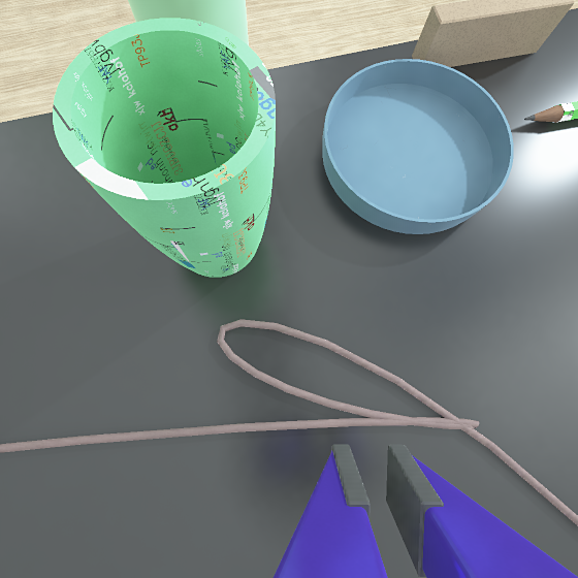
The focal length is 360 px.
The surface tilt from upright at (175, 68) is 1 degree.
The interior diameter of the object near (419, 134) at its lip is 0.100 m.
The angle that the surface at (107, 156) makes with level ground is 89 degrees.
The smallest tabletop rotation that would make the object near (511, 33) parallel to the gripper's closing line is 14 degrees.
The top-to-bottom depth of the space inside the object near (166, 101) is 0.090 m.
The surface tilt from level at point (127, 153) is 87 degrees.
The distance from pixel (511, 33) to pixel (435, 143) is 0.082 m.
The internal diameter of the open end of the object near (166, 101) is 0.052 m.
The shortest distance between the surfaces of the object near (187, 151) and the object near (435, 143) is 0.044 m.
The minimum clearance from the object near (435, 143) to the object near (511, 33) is 0.009 m.
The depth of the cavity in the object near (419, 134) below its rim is 0.015 m.
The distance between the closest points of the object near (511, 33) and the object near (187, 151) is 0.137 m.
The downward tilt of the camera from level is 74 degrees.
